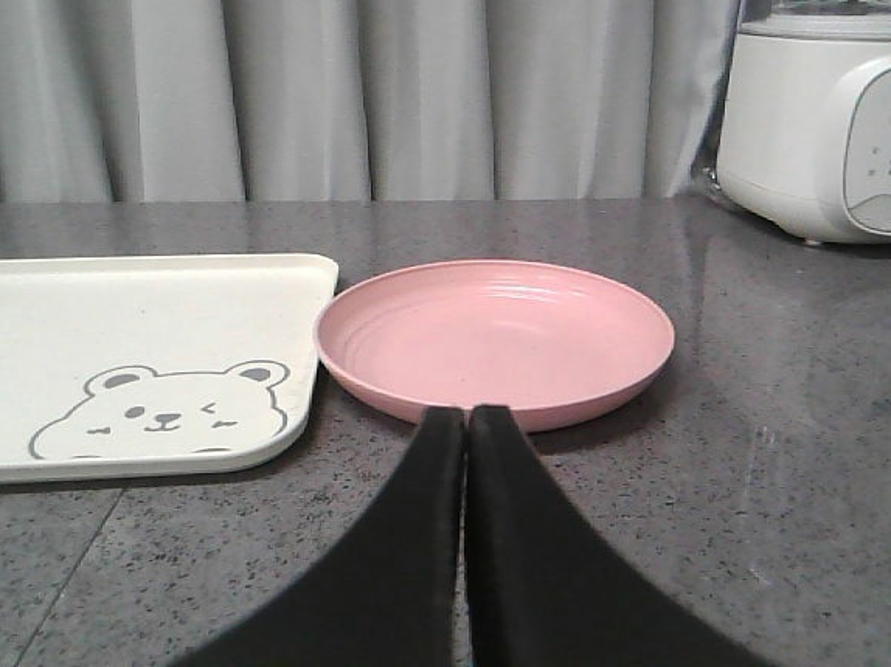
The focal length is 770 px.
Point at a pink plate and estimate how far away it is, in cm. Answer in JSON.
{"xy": [492, 335], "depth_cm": 46.4}
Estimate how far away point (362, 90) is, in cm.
76.3
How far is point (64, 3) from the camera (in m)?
0.717
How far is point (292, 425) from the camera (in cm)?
34.7
